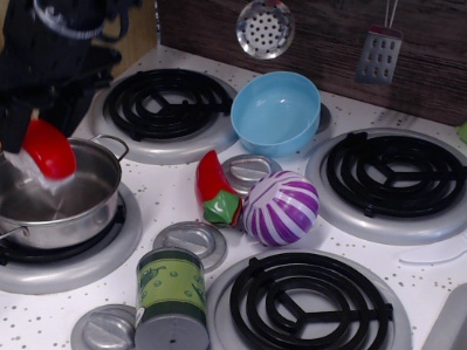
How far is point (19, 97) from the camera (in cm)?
42.4
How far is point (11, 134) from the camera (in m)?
0.44
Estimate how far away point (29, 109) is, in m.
0.43
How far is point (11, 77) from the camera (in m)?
0.41
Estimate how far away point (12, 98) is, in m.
0.42
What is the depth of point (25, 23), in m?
0.41
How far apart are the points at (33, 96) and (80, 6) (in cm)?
7.9
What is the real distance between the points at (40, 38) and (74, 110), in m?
0.06
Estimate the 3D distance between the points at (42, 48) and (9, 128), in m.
0.06
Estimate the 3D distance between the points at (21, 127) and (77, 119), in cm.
4.5
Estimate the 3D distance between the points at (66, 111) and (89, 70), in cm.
3.8
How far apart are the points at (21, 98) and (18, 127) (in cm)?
2.0
